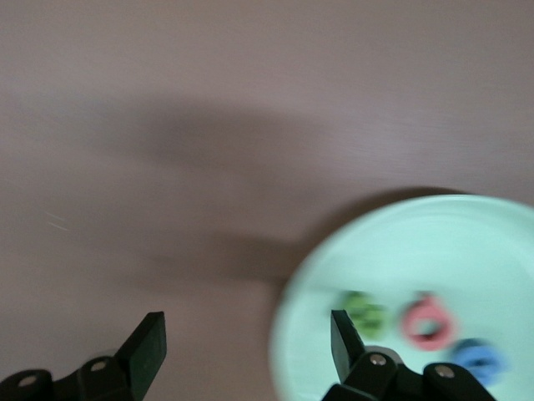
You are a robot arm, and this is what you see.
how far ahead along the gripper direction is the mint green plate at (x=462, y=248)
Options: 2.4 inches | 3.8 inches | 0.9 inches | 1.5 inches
1.5 inches
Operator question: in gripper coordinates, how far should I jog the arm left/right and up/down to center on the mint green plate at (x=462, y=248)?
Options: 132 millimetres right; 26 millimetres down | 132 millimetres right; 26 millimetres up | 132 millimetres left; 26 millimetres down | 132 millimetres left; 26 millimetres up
132 millimetres right; 26 millimetres up
